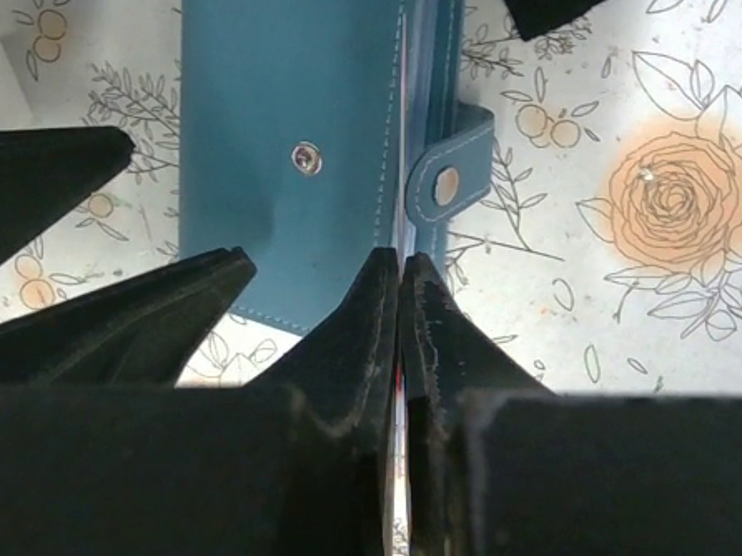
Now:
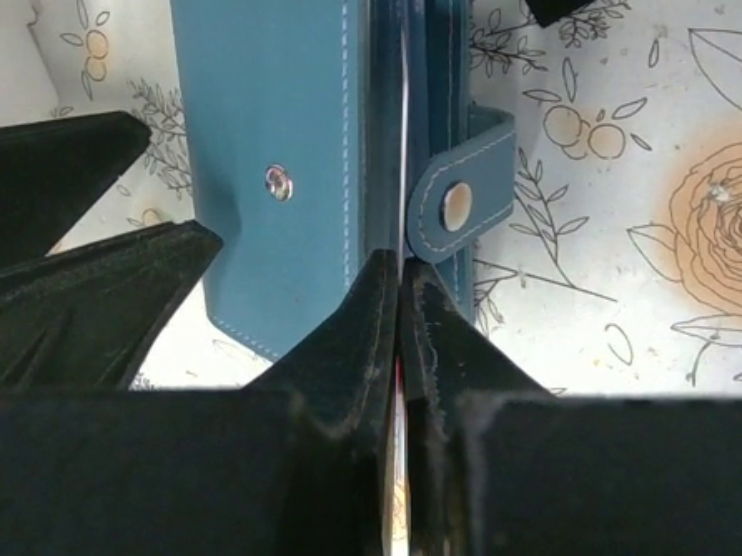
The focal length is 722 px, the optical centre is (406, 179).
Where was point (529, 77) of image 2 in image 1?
[507, 81]
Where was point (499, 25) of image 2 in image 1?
[485, 38]
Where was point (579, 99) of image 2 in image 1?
[547, 100]
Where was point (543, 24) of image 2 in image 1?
[525, 39]
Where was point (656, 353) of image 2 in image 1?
[591, 299]
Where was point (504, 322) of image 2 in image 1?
[469, 283]
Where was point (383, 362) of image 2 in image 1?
on the gripper
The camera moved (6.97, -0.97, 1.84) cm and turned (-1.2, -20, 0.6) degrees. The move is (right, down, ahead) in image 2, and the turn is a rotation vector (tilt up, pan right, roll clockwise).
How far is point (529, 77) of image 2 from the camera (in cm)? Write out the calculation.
In image 1: (507, 81)
Lens distortion: small
Corrected for the turn = (507, 81) rotated by (1.2, 20, -0.6) degrees = (789, 50)
Disparity in x = 789 − 529 = 260 px
Pixels from centre = 789 − 406 = 383 px
Depth = (focal length × move right − pixels from centre × move ahead) / disparity = (722 × 6.97 − 383 × 1.84) / 260 = (5032.34 − 704.72) / 260 = 4327.62 / 260 = 16.6 cm
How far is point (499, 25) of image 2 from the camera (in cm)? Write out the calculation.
In image 1: (485, 38)
Lens distortion: small
Corrected for the turn = (485, 38) rotated by (1.2, 20, -0.6) degrees = (761, 4)
Disparity in x = 761 − 499 = 262 px
Pixels from centre = 761 − 406 = 355 px
Depth = (focal length × move right − pixels from centre × move ahead) / disparity = (722 × 6.97 − 355 × 1.84) / 262 = (5032.34 − 653.2) / 262 = 4379.14 / 262 = 16.7 cm
